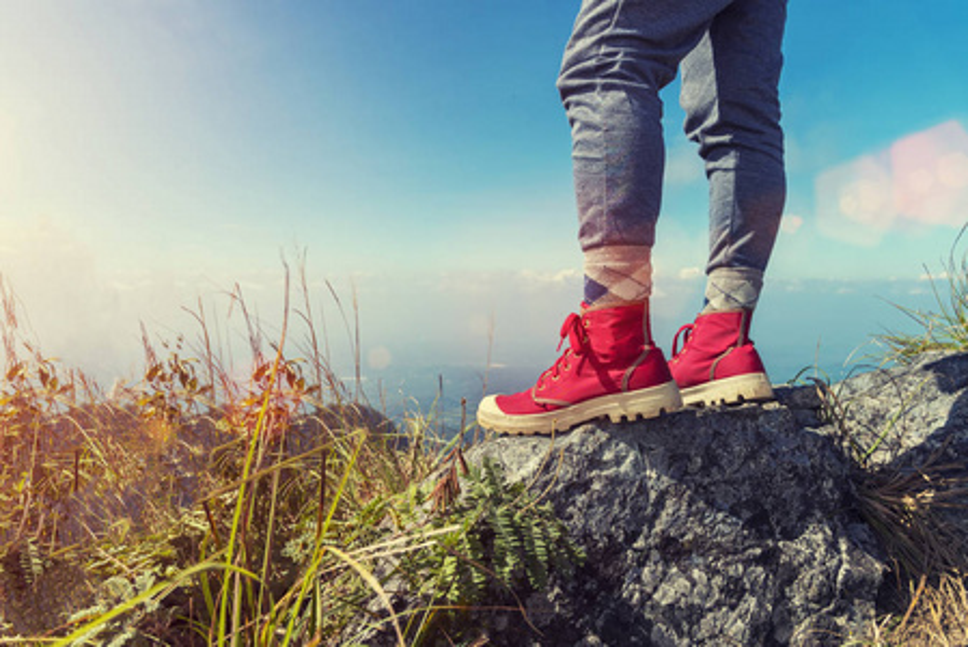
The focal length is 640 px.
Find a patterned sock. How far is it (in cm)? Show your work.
Pixel: (617, 274)
Edges: (585, 287), (650, 264)
Apparent span = √((650 - 585)² + (287 - 264)²) = 69 px
Actual span ≈ 9.1 cm
Distance from the camera = focal length · actual span / apparent span = 640 · 9.1 / 69 = 84.4 cm
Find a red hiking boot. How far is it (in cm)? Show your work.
Pixel: (591, 378)
Edges: (481, 425), (660, 350)
Apparent span = √((660 - 481)² + (425 - 350)²) = 194 px
Actual span ≈ 27.0 cm
Distance from the camera = focal length · actual span / apparent span = 640 · 27.0 / 194 = 89.1 cm
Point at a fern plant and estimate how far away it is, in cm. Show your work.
Pixel: (501, 540)
Edges: (436, 581), (552, 510)
Apparent span = √((552 - 436)² + (581 - 510)²) = 136 px
Actual span ≈ 15.6 cm
Distance from the camera = focal length · actual span / apparent span = 640 · 15.6 / 136 = 73.4 cm
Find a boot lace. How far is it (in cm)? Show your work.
Pixel: (570, 352)
Edges: (540, 389), (581, 318)
Apparent span = √((581 - 540)² + (389 - 318)²) = 82 px
Actual span ≈ 11.6 cm
Distance from the camera = focal length · actual span / apparent span = 640 · 11.6 / 82 = 90.5 cm
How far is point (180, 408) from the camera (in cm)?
105.4
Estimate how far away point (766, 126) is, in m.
0.992
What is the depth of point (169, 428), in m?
1.027
